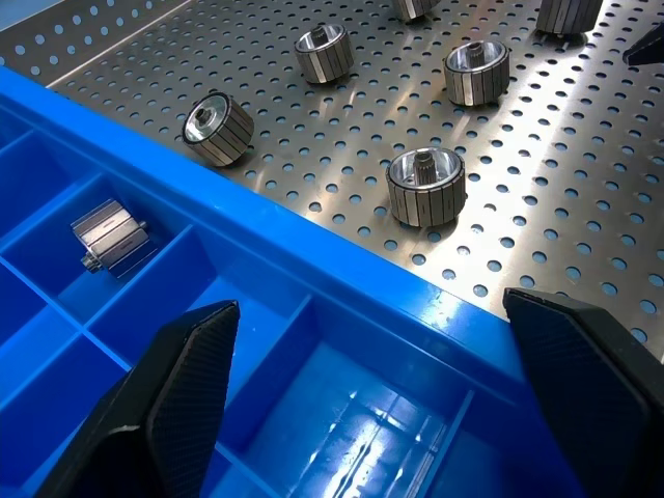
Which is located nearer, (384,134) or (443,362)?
(443,362)

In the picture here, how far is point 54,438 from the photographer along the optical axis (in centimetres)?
15.3

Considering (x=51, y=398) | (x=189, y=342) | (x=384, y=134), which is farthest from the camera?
(x=384, y=134)

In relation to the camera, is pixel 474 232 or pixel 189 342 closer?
pixel 189 342

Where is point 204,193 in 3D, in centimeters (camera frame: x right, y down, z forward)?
(-4.5, -2.1, 14.2)

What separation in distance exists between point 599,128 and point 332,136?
0.520ft

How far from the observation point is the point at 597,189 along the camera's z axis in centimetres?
21.4

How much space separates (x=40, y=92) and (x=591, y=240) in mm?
274

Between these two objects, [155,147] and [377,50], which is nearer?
[155,147]

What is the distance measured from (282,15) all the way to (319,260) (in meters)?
0.326

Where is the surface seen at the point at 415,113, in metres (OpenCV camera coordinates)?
(0.053, -0.089, 0.262)

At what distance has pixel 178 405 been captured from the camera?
6.8 cm

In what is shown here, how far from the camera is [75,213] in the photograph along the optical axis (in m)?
0.189

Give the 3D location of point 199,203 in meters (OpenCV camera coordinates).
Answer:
(-0.046, -0.017, 0.142)

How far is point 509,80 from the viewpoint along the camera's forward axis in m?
0.272

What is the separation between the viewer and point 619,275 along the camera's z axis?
7.28 inches

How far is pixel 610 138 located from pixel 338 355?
0.201 m

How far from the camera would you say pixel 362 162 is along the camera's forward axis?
0.243 m

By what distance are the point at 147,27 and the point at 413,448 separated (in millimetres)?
445

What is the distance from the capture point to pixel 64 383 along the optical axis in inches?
5.74

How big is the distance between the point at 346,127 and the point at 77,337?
190mm

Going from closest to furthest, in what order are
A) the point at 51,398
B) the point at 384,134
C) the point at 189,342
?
the point at 189,342 < the point at 51,398 < the point at 384,134

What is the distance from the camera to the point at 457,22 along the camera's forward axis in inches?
12.50
